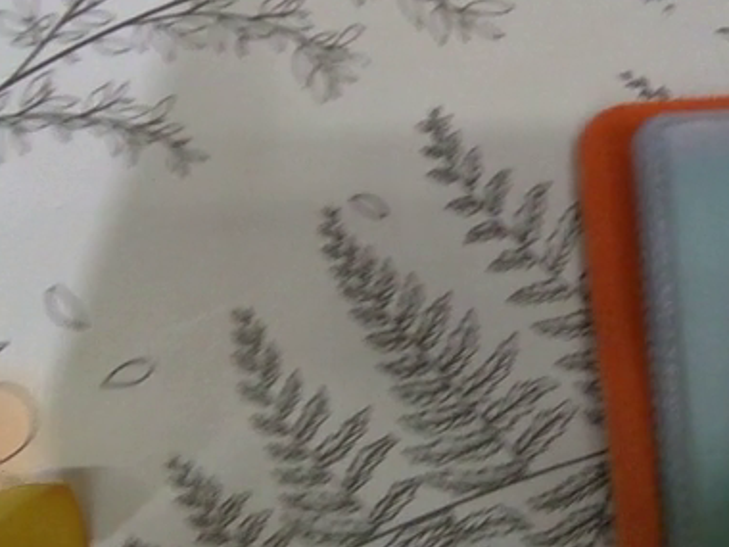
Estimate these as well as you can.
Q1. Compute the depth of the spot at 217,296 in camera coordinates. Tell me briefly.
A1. Along the camera's viewing axis, the spot at 217,296 is 104 mm out.

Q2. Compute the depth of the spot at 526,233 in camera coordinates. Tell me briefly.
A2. Along the camera's viewing axis, the spot at 526,233 is 102 mm out.

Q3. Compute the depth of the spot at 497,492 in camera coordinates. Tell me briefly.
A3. Along the camera's viewing axis, the spot at 497,492 is 100 mm out.

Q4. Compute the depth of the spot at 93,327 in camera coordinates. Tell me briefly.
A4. Along the camera's viewing axis, the spot at 93,327 is 104 mm out.

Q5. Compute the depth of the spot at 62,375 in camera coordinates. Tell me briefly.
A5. Along the camera's viewing axis, the spot at 62,375 is 104 mm out.

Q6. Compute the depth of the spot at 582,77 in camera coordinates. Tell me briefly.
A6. Along the camera's viewing axis, the spot at 582,77 is 103 mm out.

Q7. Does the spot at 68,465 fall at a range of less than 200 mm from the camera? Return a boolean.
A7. True

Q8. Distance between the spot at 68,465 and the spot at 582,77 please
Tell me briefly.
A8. From the spot at 68,465 to the spot at 582,77 it is 88 mm.

